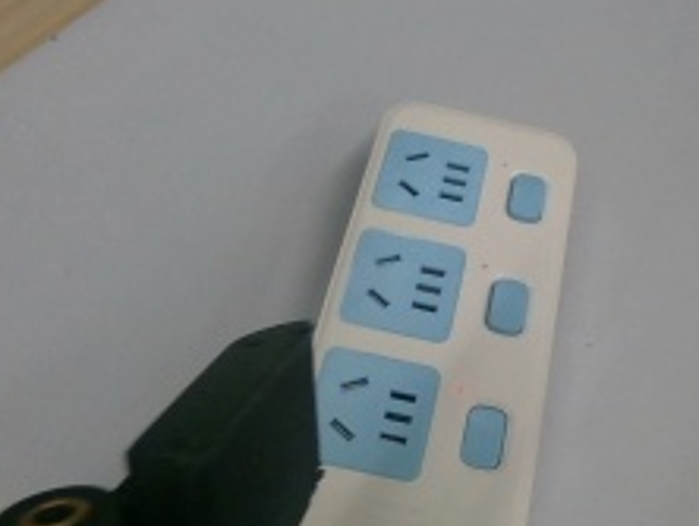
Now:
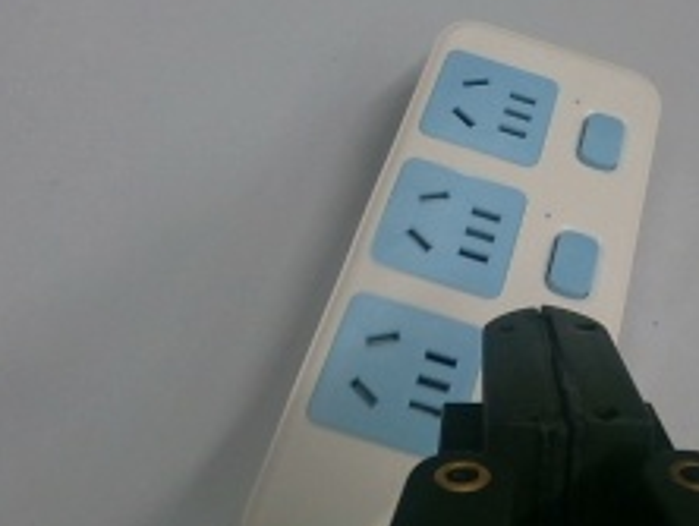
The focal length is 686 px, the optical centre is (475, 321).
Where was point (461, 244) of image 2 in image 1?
[413, 298]
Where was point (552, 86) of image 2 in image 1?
[482, 153]
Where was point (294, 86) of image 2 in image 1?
[265, 166]
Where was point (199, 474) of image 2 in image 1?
hidden
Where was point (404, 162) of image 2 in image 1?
[361, 232]
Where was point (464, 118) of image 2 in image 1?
[409, 188]
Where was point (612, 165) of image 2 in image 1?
[537, 218]
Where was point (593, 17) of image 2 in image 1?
[521, 78]
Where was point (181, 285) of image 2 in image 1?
[183, 349]
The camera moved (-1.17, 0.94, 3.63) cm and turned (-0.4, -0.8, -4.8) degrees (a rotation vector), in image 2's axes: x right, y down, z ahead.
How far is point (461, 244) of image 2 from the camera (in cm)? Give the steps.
Match in image 1: (413, 298)
Lens distortion: small
With the camera's turn undone = (413, 298) rotated by (0.4, 0.8, 4.8) degrees = (425, 289)
Shift in y = 289 - 244 = 45 px
Pixels from centre = 289 - 321 = -32 px
Depth = (focal length * move down - pixels from centre * move ahead) / shift = (686 * 0.94 - (-32) * 3.63) / 45 = (644.84 - (-116.16)) / 45 = 761 / 45 = 16.9 cm
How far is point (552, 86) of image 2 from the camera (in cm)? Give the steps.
Match in image 1: (482, 153)
Lens distortion: small
With the camera's turn undone = (482, 153) rotated by (0.4, 0.8, 4.8) degrees = (506, 149)
Shift in y = 149 - 86 = 63 px
Pixels from centre = 149 - 321 = -172 px
Depth = (focal length * move down - pixels from centre * move ahead) / shift = (686 * 0.94 - (-172) * 3.63) / 63 = (644.84 - (-624.36)) / 63 = 1269.2 / 63 = 20.1 cm
